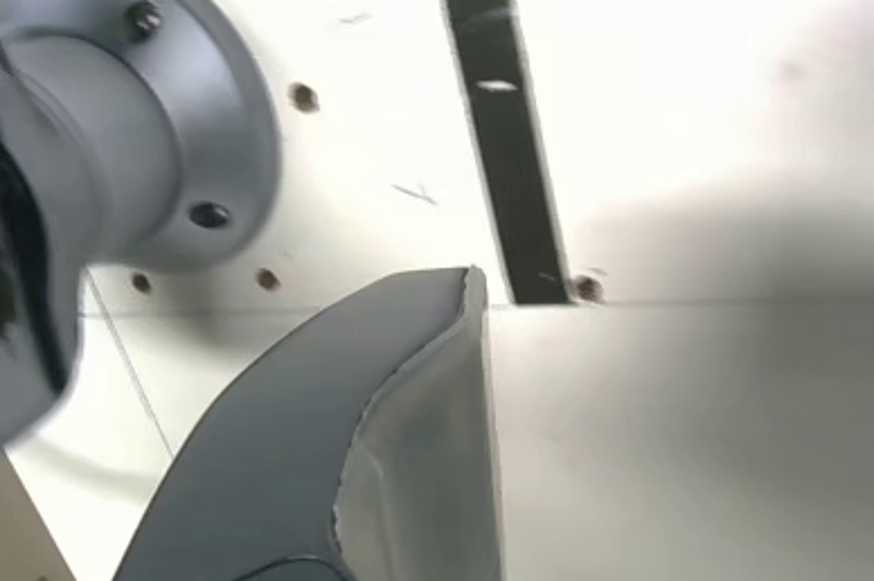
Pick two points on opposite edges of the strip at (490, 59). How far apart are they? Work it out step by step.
Real size ≈ 1.7 cm
Edges: (461, 66), (520, 53)
Size in pixels = √((520 − 461)² + (66 − 53)²) = 60 px
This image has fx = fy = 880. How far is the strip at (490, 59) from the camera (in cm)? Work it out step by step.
Distance from the camera = focal length × real size / size in pixels = 880 × 1.7 / 60 = 24.9 cm
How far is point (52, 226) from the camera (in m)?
0.22
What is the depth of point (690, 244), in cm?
24.7
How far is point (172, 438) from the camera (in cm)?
37.2
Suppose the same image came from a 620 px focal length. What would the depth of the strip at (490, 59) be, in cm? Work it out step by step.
Distance from the camera = focal length × real size / size in pixels = 620 × 1.7 / 60 = 17.6 cm
